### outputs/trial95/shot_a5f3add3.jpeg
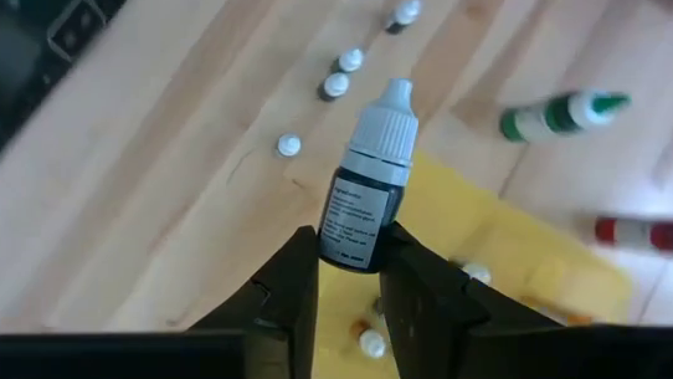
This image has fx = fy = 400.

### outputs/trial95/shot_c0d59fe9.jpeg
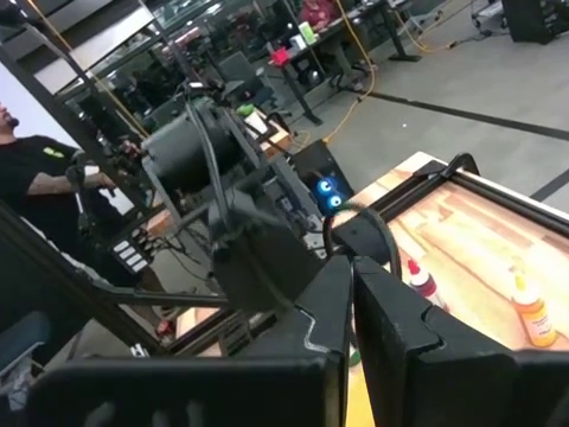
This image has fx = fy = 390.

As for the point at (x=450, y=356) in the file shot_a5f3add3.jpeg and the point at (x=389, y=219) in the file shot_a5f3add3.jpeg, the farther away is the point at (x=389, y=219) in the file shot_a5f3add3.jpeg.
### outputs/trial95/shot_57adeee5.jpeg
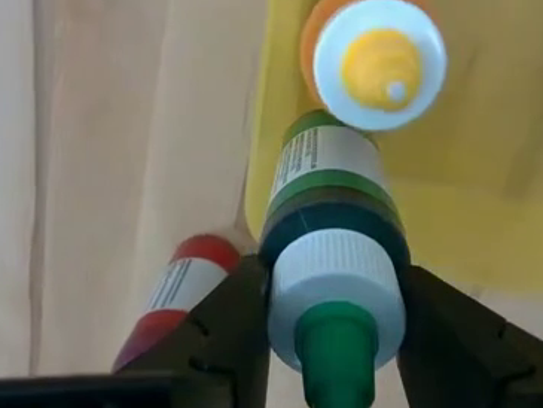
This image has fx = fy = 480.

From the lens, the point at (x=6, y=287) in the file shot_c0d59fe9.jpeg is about two hundred sixty-eight centimetres away.
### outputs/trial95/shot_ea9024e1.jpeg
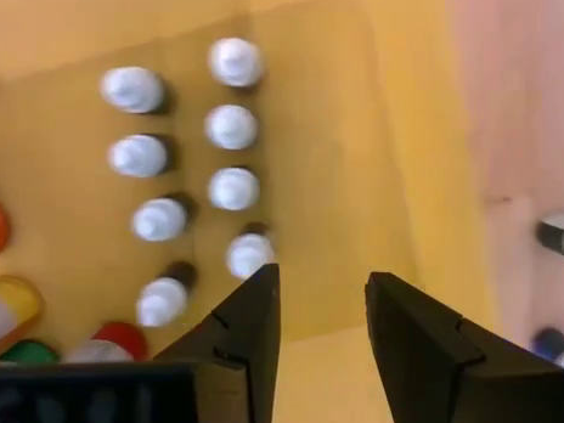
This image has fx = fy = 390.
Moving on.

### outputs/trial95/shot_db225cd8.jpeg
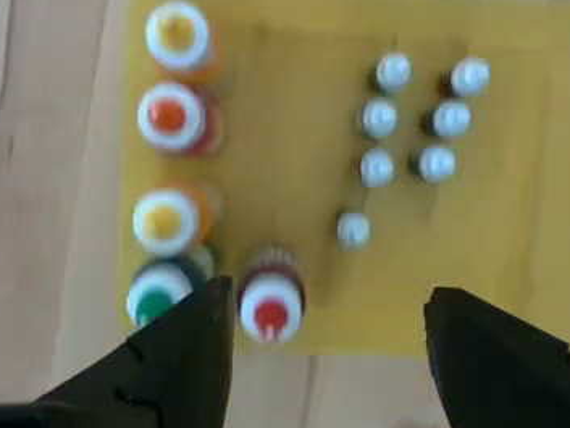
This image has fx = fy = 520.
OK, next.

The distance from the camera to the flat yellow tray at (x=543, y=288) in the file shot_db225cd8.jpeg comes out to thirty-four centimetres.
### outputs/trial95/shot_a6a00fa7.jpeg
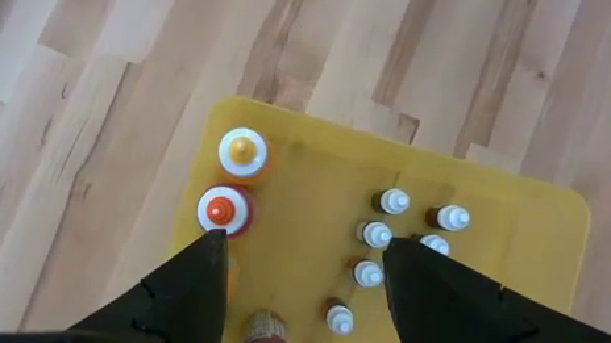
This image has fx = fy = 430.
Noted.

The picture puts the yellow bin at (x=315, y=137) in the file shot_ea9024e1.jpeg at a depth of nineteen centimetres.
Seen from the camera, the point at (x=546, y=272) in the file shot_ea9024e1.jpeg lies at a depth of twenty centimetres.
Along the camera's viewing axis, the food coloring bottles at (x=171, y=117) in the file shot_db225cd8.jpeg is twenty-two centimetres out.
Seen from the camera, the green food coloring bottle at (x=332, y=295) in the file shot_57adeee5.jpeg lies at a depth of nine centimetres.
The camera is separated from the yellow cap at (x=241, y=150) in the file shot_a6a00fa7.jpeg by twenty-three centimetres.
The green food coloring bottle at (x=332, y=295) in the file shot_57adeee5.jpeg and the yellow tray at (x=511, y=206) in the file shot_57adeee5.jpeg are fifteen centimetres apart.
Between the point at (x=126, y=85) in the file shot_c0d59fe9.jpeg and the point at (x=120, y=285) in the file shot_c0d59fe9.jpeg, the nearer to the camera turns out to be the point at (x=120, y=285) in the file shot_c0d59fe9.jpeg.
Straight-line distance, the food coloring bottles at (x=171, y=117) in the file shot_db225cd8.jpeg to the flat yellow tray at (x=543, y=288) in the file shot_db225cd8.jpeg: twenty-six centimetres.
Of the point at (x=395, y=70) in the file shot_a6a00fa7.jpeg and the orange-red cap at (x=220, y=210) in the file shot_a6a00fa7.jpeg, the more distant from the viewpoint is the point at (x=395, y=70) in the file shot_a6a00fa7.jpeg.
